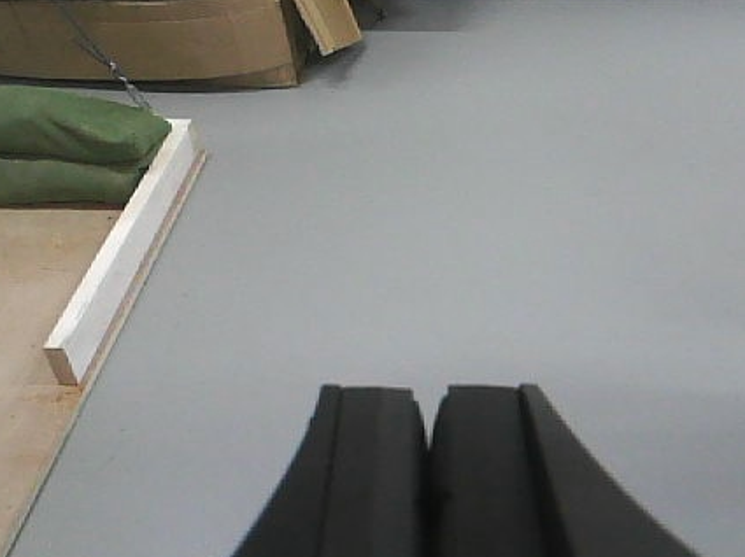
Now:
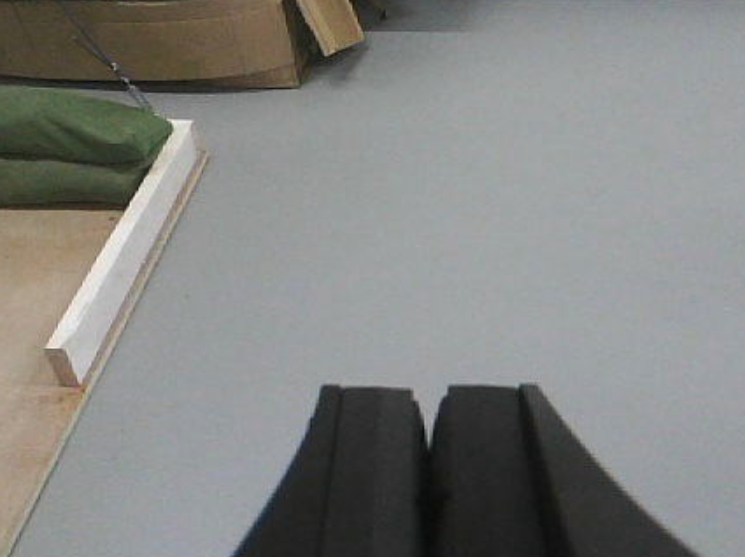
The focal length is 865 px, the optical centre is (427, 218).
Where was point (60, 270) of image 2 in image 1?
[59, 269]
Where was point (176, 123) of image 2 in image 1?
[174, 122]
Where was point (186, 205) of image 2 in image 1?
[185, 205]
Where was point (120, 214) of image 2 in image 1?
[118, 213]
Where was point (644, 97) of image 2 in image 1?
[641, 96]
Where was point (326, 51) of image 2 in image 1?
[325, 51]
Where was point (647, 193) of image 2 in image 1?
[645, 192]
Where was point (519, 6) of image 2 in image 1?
[517, 5]
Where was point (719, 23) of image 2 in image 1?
[717, 22]
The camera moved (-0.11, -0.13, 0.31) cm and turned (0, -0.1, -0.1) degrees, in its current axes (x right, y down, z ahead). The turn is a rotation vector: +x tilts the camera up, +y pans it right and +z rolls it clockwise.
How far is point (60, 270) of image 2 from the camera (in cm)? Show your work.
Match in image 1: (59, 269)
Lens distortion: small
Without the rotation = (59, 269) rotated by (0, 0.1, 0.1) degrees = (61, 268)
Disparity in y = 268 - 270 = -2 px, too small to triangulate
Depth ≈ 156.3 cm
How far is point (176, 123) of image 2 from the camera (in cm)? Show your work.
Match in image 1: (174, 122)
Lens distortion: small
Without the rotation = (174, 122) rotated by (0, 0.1, 0.1) degrees = (176, 122)
Disparity in y = 122 - 123 = -1 px, too small to triangulate
Depth ≈ 179.9 cm
